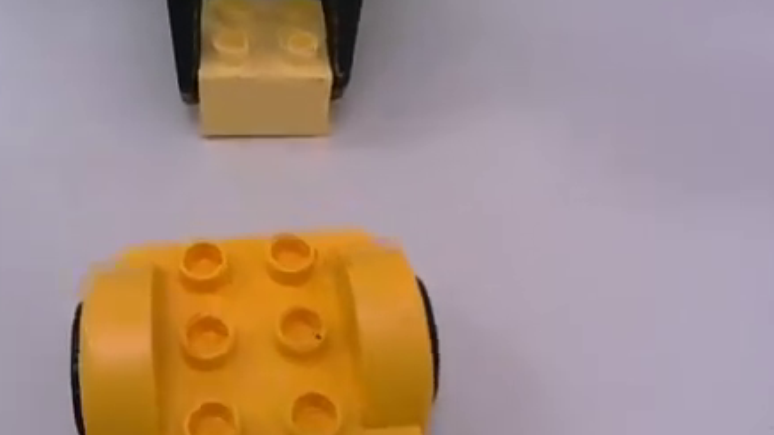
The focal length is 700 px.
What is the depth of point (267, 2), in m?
0.186
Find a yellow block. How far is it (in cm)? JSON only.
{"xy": [263, 57], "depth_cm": 17.2}
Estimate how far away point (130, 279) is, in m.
0.121
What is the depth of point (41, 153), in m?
0.180
